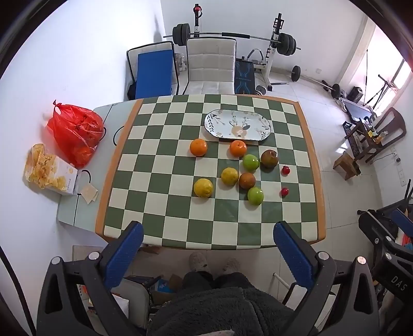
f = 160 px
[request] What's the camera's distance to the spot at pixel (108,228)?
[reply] Approximately 47.5 cm.
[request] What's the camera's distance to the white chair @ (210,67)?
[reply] Approximately 110.2 cm.
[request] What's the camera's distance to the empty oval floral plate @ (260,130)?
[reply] Approximately 61.7 cm.
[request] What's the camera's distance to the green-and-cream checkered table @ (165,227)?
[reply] Approximately 48.2 cm.
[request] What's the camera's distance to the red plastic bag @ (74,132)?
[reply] Approximately 47.4 cm.
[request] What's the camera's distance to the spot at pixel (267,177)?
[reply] Approximately 54.7 cm.
